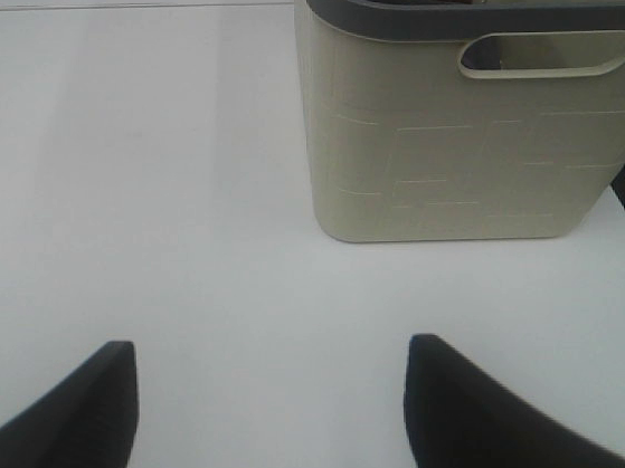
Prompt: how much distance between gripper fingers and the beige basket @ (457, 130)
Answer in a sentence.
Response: The distance from the fingertips to the beige basket @ (457, 130) is 27.7 centimeters.

